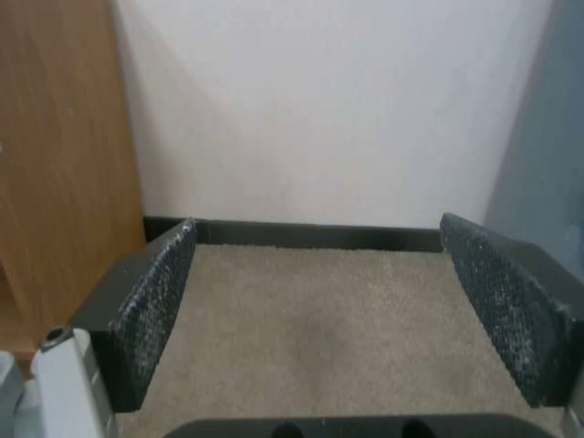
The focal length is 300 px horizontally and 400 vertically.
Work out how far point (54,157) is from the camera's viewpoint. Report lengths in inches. Looks like 17.0 in.
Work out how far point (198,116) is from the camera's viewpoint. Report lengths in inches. Looks like 24.8 in.
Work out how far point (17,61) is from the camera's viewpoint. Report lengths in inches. Looks like 14.4 in.
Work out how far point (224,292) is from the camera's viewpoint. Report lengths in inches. Looks like 25.4 in.
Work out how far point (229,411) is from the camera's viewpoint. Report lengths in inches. Looks like 18.3 in.
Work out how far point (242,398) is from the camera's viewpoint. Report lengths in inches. Looks like 18.9 in.
